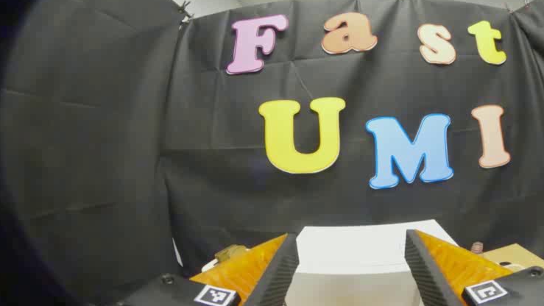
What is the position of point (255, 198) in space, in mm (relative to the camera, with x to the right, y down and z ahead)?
(-75, 212, 971)

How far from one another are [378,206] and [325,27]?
93.5cm

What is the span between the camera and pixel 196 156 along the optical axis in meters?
1.02

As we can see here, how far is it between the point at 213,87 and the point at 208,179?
18.07 inches

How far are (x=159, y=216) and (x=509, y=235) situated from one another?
159.2cm

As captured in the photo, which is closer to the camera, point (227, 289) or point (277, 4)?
point (227, 289)

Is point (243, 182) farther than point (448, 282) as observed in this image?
Yes

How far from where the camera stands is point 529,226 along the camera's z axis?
0.53m

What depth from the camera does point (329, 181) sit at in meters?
0.91

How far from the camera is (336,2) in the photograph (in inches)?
36.42

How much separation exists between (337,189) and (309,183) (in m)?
0.12

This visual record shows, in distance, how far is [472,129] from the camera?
72.5cm

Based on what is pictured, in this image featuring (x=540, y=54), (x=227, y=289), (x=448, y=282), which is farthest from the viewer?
(x=540, y=54)

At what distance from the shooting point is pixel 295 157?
94.3cm

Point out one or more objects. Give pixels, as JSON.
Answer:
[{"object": "white microwave", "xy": [355, 285]}]

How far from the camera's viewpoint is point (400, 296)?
42.8cm

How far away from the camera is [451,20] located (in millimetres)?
740

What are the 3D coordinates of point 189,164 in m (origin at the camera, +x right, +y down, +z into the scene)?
(-0.378, 0.064, 1.022)
